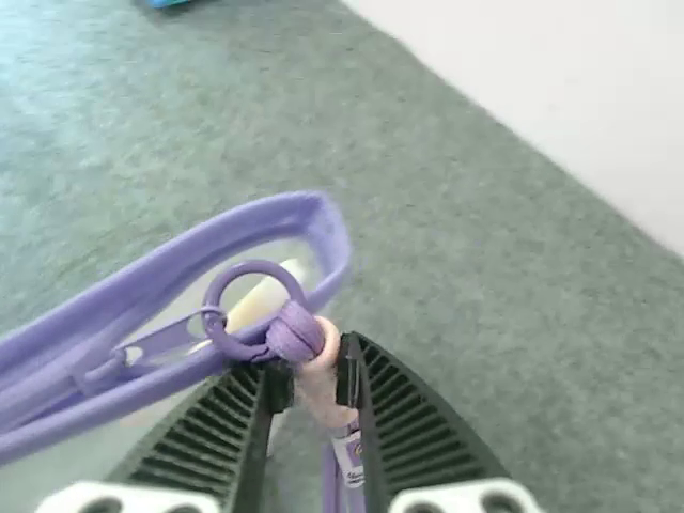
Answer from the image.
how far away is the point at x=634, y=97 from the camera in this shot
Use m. Around 0.368 m
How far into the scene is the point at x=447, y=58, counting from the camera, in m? Around 0.453 m
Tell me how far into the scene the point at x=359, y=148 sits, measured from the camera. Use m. Around 0.399 m
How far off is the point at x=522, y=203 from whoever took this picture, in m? Around 0.402 m
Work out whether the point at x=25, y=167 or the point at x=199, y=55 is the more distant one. The point at x=199, y=55
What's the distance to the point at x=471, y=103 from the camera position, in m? Around 0.440 m
